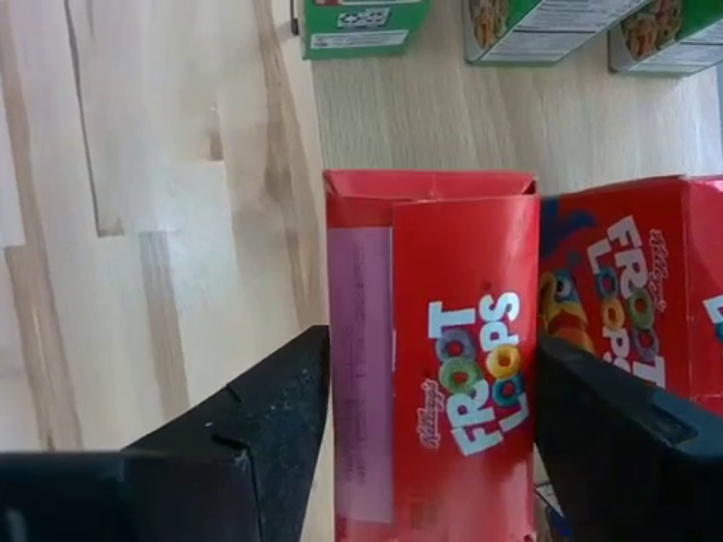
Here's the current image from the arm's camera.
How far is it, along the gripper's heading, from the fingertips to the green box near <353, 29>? 9.8 cm.
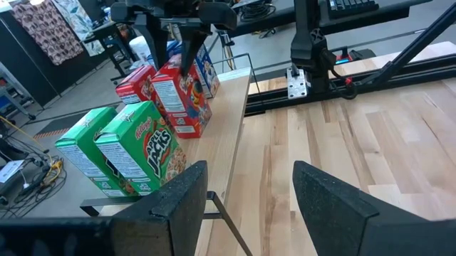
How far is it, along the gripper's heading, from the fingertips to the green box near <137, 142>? 14.0 cm.
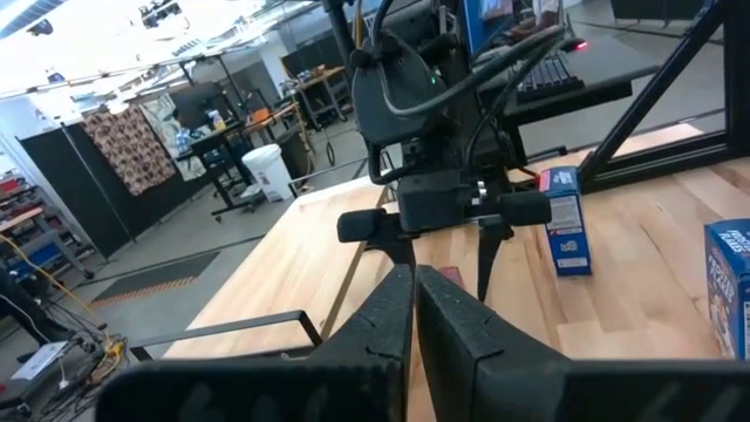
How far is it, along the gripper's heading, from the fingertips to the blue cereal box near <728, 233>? 16.8 cm.
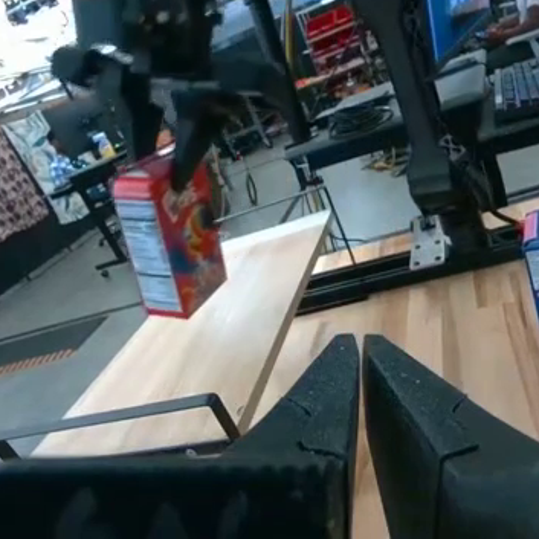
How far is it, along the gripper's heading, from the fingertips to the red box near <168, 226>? 27.6 cm.
